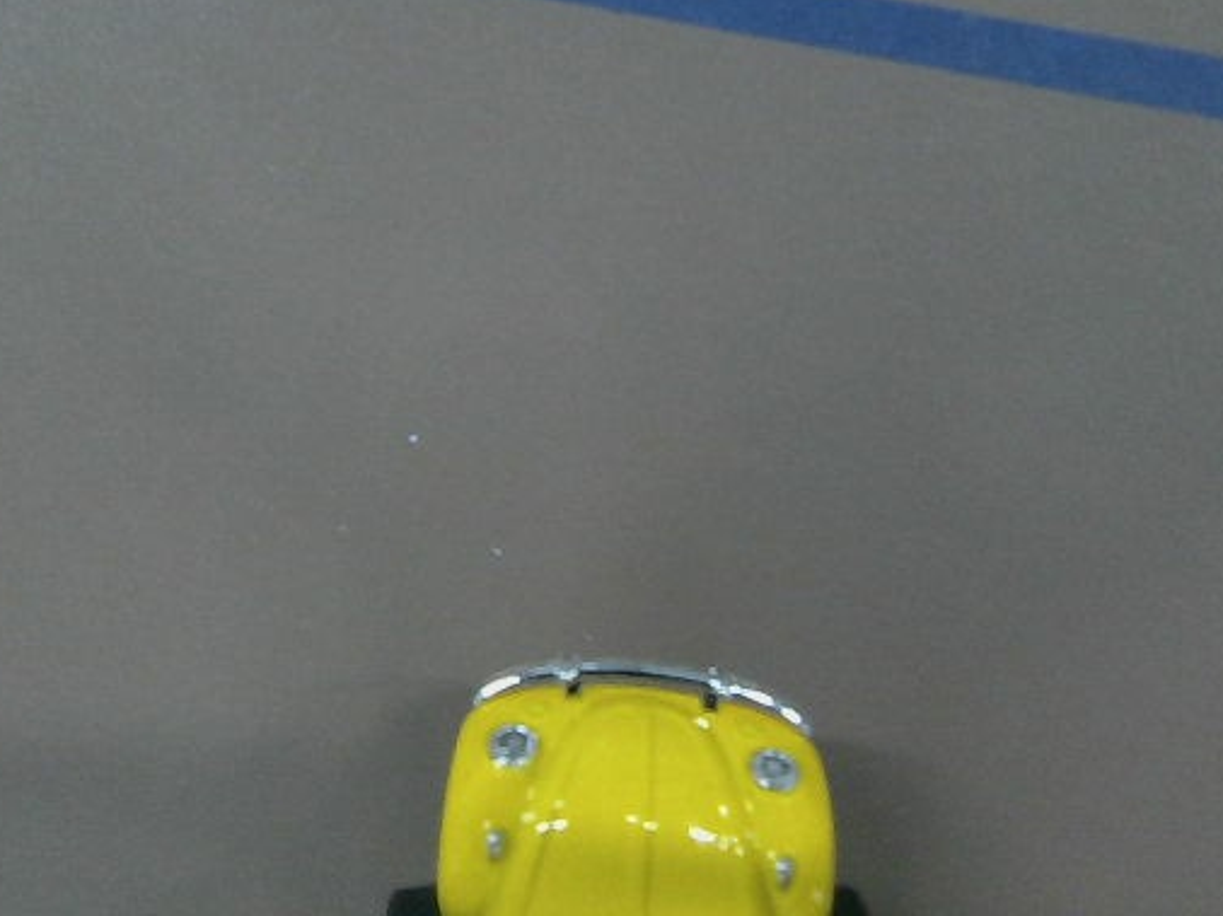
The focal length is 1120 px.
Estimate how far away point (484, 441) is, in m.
0.18
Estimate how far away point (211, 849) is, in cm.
18.4
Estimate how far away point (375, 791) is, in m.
0.18
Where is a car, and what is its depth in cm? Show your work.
Pixel: (648, 789)
Opposite edges: (448, 787), (827, 787)
Size in pixels = 827 - 448 = 379 px
Real size ≈ 4.6 cm
Distance = focal length * real size / size in pixels = 1120 * 4.6 / 379 = 13.6 cm
